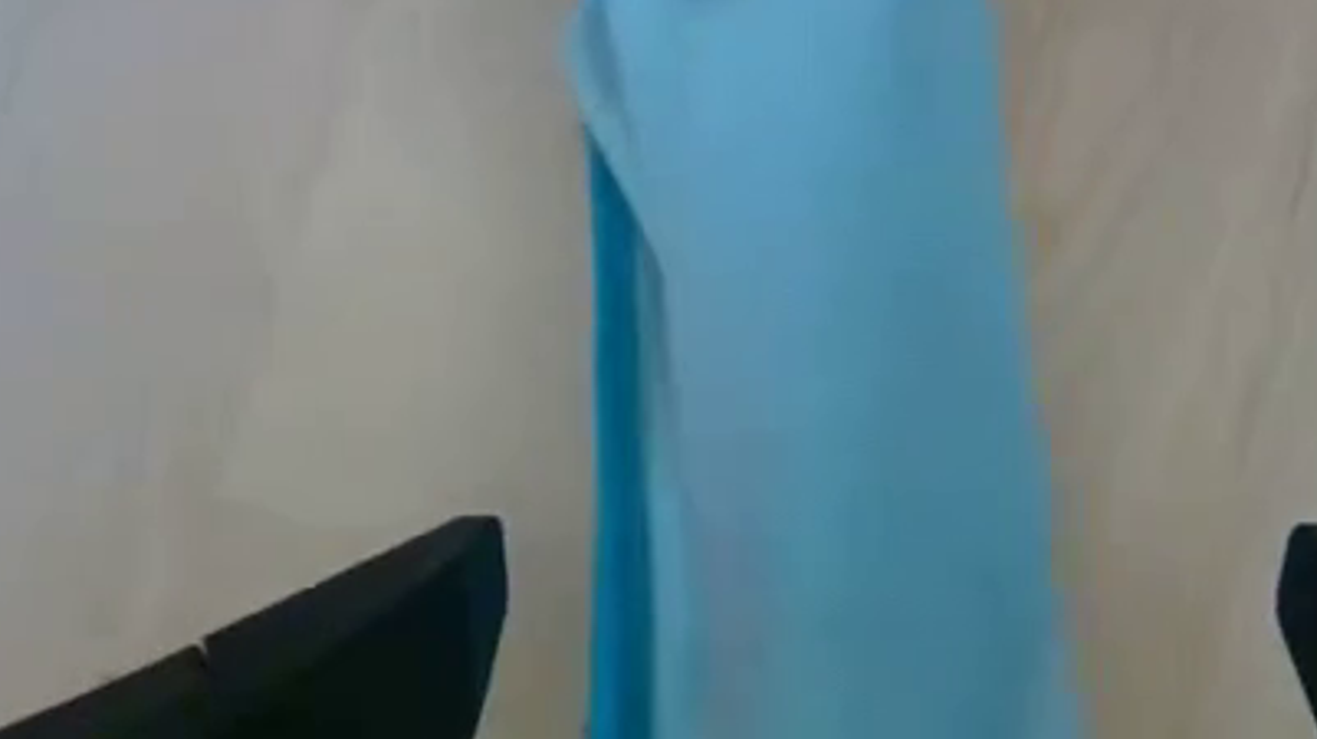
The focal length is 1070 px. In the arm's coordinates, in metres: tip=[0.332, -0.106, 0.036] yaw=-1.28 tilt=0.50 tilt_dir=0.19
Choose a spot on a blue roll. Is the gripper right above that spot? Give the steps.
Blue roll: pixel (839, 392)
Going straight down, the gripper lands at: (854, 579)
Error right in the image ≈ -0.001 m
Error up in the image ≈ 0.027 m
Image right, in the arm's axes = (cos(yaw), sin(yaw)) = (cos(-1.28), sin(-1.28)) = (0.287, -0.958)
Image up, in the arm's axes = (-sin(yaw), cos(yaw)) = (0.958, 0.287)
Move = error right × image right + error up × image up = -0.001 × (0.287, -0.958) + 0.027 × (0.958, 0.287) = (0.026, 0.009) m
Goal = tip + move = (0.332, -0.106) + (0.026, 0.009) = (0.358, -0.097) m
Length of the move = √(0.026² + 0.009²) = 0.028 m
Lined up (within 0.02 m)? 0.028 ≥ 0.02, so no
